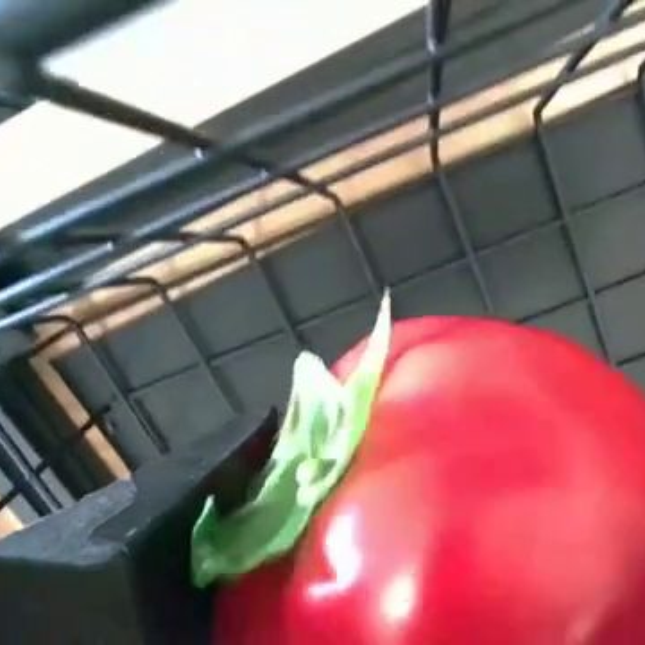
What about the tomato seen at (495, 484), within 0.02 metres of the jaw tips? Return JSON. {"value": false}
